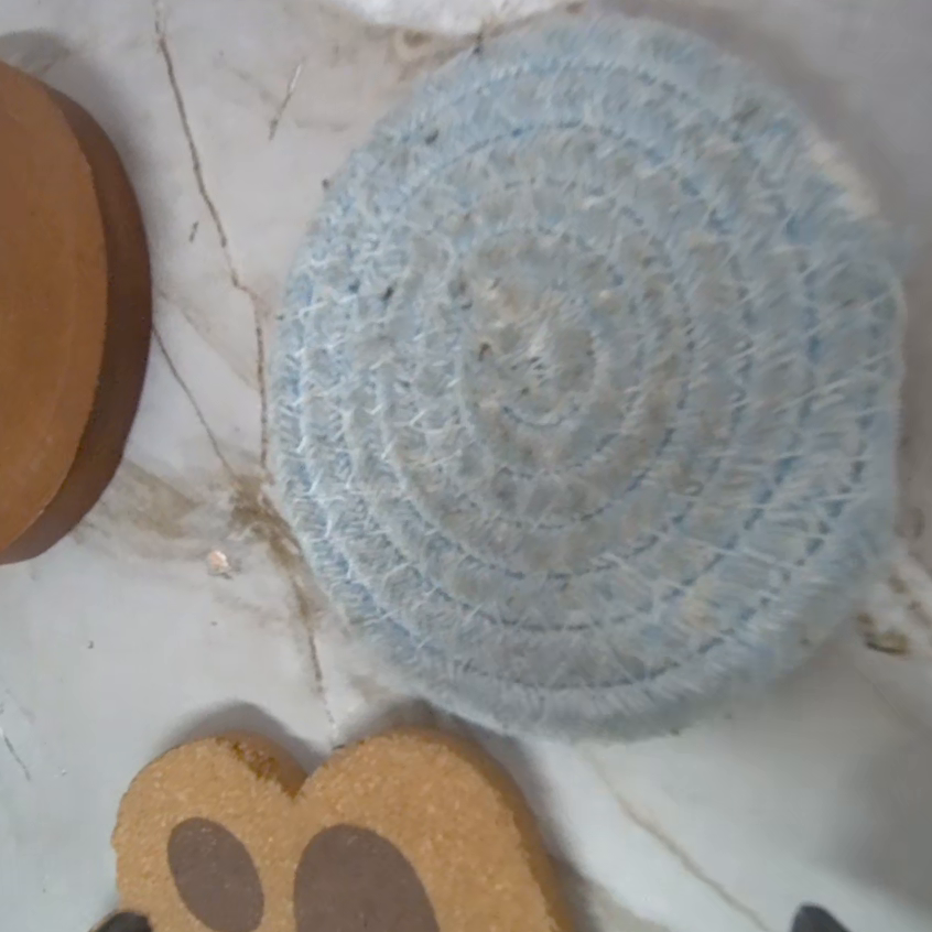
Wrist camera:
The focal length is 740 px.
The blue woven round sits 115 mm from the camera.
The width across the blue woven round works out to 102 mm.
